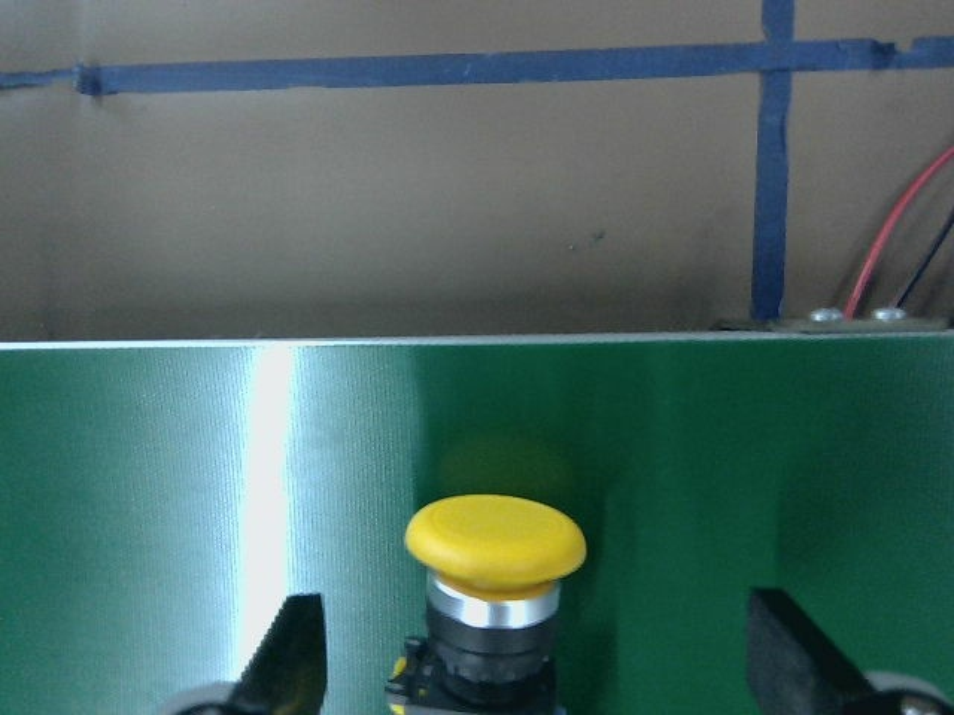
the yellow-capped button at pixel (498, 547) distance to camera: 15.1 centimetres
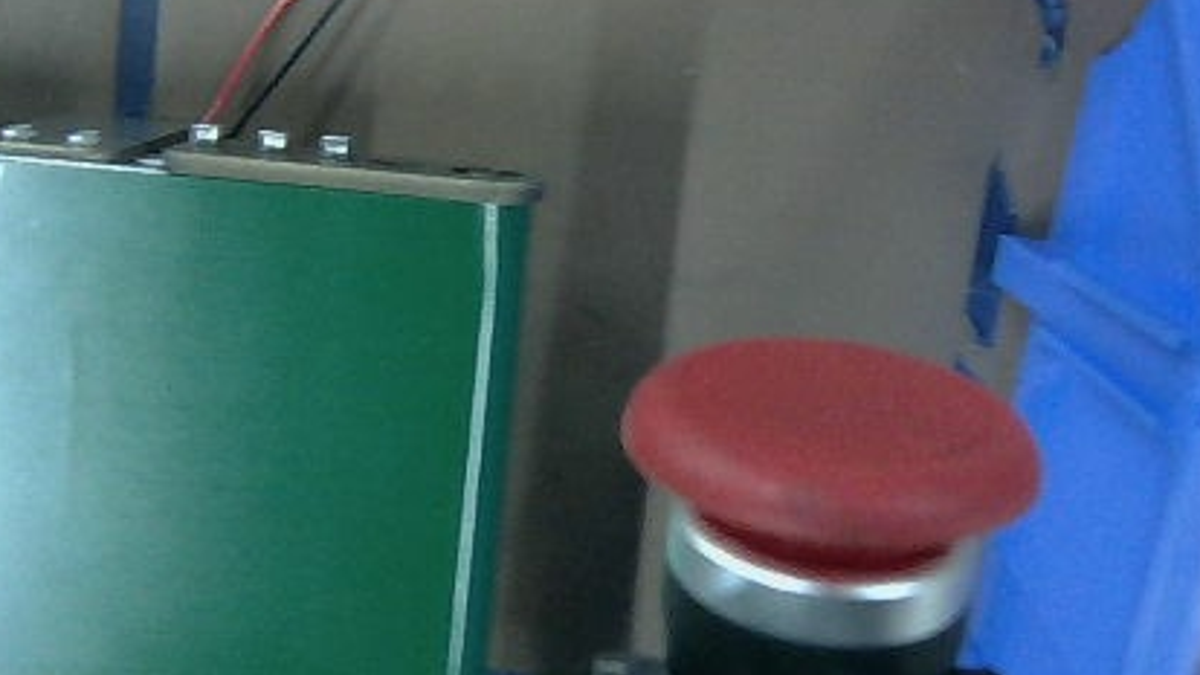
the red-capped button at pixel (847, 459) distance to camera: 12.8 centimetres
